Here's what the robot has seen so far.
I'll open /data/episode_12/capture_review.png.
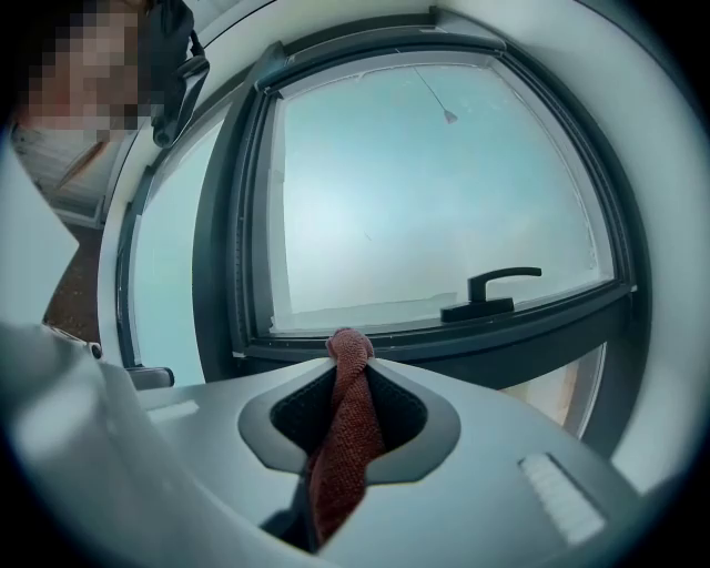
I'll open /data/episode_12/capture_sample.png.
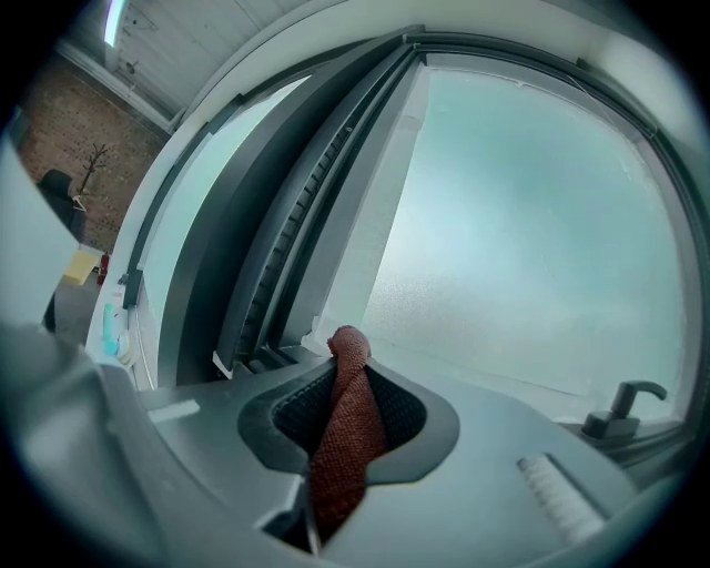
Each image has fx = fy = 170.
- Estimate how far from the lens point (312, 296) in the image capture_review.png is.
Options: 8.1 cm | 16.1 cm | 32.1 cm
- 32.1 cm
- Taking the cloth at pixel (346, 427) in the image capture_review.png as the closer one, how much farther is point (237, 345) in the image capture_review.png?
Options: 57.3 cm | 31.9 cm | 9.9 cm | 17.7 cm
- 17.7 cm
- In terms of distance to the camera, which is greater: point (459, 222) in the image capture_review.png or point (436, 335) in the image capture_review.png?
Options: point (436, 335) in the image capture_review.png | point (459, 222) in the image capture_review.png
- point (459, 222) in the image capture_review.png
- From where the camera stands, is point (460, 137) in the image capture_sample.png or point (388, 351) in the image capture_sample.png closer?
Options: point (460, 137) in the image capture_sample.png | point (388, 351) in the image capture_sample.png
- point (388, 351) in the image capture_sample.png
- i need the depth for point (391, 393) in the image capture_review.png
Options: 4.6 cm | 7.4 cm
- 7.4 cm
